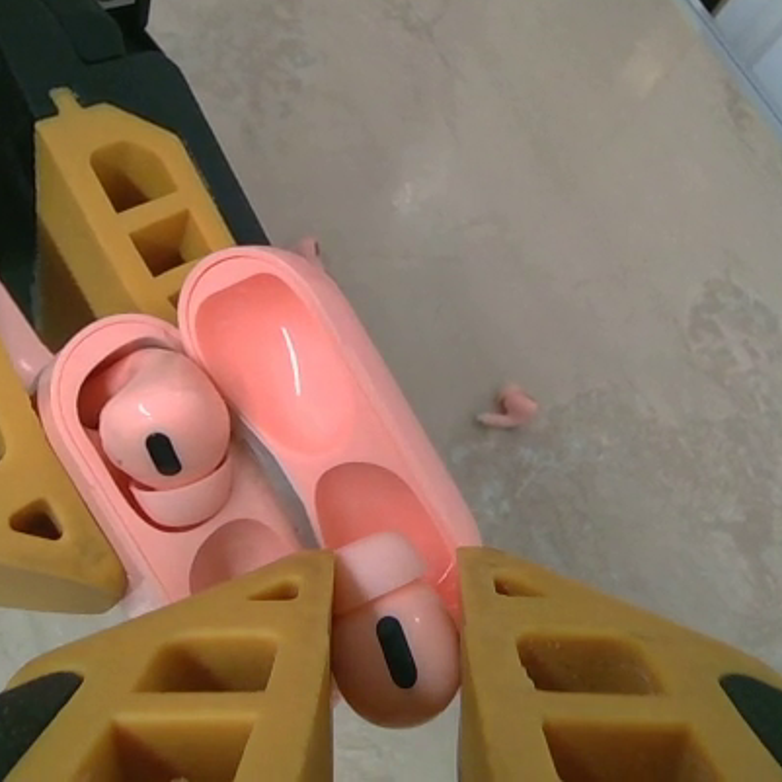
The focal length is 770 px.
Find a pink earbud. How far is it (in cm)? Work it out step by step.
Pixel: (392, 630)
Edge pixels: (395, 533), (395, 726)
Apparent size = 726 - 533 = 193 px
True size ≈ 2.1 cm
Distance from the camera = focal length × true size / apparent size = 770 × 2.1 / 193 = 8.4 cm
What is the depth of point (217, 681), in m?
0.074
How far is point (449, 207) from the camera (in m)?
0.473
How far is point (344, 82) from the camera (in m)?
0.499
